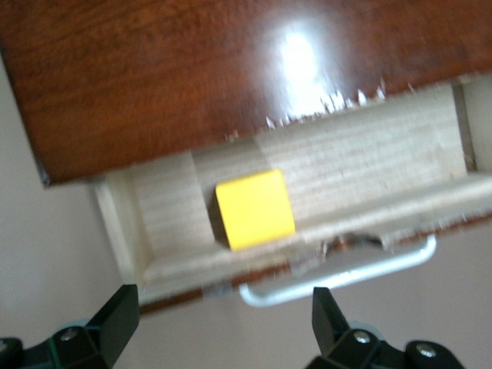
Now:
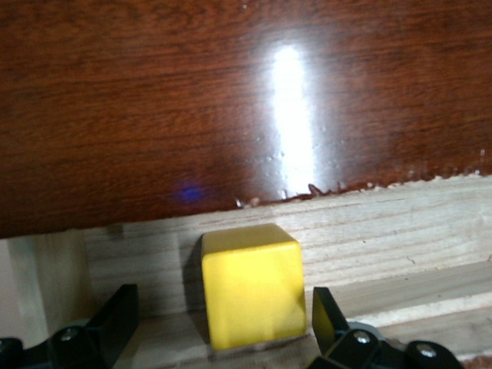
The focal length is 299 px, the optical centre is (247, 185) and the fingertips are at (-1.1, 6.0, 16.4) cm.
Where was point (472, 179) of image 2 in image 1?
[428, 110]
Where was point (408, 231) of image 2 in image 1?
[377, 162]
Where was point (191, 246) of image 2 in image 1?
[211, 193]
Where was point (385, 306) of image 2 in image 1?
[356, 212]
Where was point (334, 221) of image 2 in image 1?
[315, 161]
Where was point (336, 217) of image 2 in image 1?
[317, 158]
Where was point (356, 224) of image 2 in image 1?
[334, 162]
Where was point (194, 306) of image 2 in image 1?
[219, 234]
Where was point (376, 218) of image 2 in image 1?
[349, 156]
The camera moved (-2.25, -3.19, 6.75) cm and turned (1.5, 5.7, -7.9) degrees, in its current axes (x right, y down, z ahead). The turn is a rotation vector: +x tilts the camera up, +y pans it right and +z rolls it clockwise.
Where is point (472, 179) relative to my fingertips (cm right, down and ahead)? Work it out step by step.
Match in image 1: (428, 110)
Lens distortion: small
Without the rotation = (428, 110) rotated by (-1.5, -5.7, 7.9) degrees = (396, 144)
Parallax in x = 396 - 472 = -76 px
Pixels from centre = 396 - 247 = 149 px
Depth = (focal length · move right - pixels from centre · move ahead) / parallax = (299 · (-2.25) - 149 · 6.75) / (-76) = (-672.75 - 1005.75) / (-76) = -1678.5 / (-76) = 22.1 cm
Right of the camera ≈ 16.8 cm
Down from the camera ≈ -0.5 cm
Offset = (right, down, depth) - fingertips = (16.8, -0.5, 22.1) - (-1.1, 6.0, 16.4) = (17.9, -6.5, 5.7) cm
Between the fingers? no
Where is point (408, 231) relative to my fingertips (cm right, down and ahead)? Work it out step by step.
Match in image 1: (377, 162)
Lens distortion: small
Without the rotation = (377, 162) rotated by (-1.5, -5.7, 7.9) degrees = (344, 186)
Parallax in x = 344 - 408 = -64 px
Pixels from centre = 344 - 247 = 97 px
Depth = (focal length · move right - pixels from centre · move ahead) / parallax = (299 · (-2.25) - 97 · 6.75) / (-64) = (-672.75 - 654.75) / (-64) = -1327.5 / (-64) = 20.7 cm
Right of the camera = (x - centre x) · depth / focal length = (408 - 247) · 20.7 / 299 = 11.1 cm
Down from the camera = (y - centre y) · depth / focal length = (231 - 185) · 20.7 / 299 = 3.2 cm
Offset = (right, down, depth) - fingertips = (11.1, 3.2, 20.7) - (-1.1, 6.0, 16.4) = (12.2, -2.8, 4.3) cm
Between the fingers? no
